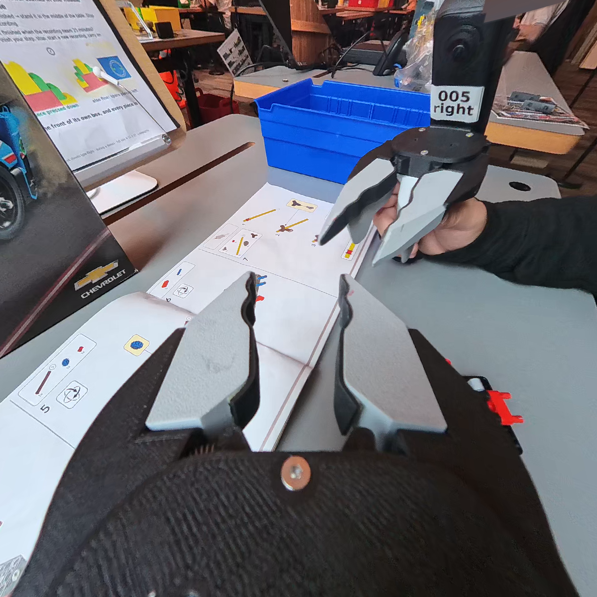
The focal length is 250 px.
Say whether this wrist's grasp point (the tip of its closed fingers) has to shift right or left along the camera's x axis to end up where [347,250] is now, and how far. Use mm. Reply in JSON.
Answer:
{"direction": "right", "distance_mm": 62}

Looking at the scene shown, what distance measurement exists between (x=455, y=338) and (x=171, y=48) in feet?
6.800

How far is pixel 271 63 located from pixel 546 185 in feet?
2.515

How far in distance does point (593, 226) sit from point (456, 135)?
0.588 ft

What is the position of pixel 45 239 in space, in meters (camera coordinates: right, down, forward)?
(-0.208, -0.048, 0.206)

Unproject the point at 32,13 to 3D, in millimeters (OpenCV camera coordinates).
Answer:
(-277, -296, 261)

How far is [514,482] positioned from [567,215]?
0.333 metres

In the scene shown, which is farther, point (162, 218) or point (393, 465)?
point (162, 218)

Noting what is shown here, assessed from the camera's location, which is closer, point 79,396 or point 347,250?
point 79,396

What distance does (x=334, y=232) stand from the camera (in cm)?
19.6

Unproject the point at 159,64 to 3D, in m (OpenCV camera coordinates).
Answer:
(-0.809, -1.362, 1.456)

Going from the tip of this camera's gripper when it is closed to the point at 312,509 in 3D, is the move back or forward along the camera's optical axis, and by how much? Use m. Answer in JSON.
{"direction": "back", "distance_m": 0.107}

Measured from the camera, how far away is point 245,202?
38.8 cm

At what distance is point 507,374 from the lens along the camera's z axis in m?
0.220

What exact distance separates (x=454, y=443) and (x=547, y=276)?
1.068ft

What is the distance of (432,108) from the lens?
217 millimetres

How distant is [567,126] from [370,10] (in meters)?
4.983

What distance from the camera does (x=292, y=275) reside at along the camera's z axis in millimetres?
284

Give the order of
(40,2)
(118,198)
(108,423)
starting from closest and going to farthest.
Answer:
(108,423), (40,2), (118,198)

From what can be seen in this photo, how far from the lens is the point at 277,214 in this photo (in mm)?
363

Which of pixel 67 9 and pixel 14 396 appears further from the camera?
pixel 67 9

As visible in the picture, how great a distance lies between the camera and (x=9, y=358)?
0.705ft

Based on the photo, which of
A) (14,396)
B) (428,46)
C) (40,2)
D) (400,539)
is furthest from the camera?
(428,46)

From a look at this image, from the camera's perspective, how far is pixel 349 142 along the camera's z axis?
0.381m

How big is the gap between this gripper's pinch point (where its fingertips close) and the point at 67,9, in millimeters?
428

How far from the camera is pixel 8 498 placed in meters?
0.154

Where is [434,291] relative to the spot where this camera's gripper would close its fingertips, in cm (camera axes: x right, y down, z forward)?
(15.3, 0.7, 12.8)
